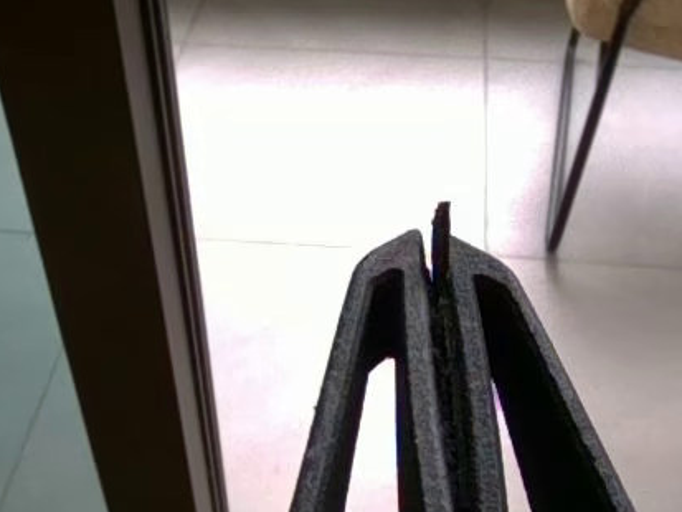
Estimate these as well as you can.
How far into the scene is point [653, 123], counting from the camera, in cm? 201.9 cm
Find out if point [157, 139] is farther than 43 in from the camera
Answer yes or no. no
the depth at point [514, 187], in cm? 186.4 cm
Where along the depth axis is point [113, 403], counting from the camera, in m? 0.881 m
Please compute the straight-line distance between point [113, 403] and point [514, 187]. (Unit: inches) 44.1 in
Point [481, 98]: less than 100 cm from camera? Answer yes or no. no
